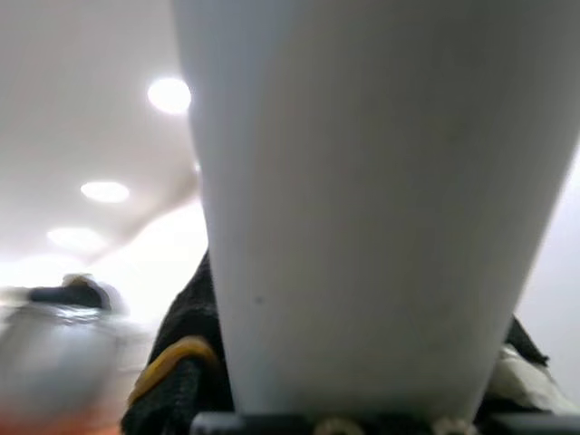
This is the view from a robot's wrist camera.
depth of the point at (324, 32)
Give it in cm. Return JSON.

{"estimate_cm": 4.0}

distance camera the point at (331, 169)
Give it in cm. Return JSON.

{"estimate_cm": 4.6}

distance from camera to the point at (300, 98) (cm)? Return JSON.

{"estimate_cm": 4.3}

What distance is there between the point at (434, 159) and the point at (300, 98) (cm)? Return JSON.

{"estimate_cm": 1.8}

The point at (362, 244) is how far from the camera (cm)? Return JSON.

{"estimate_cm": 4.9}

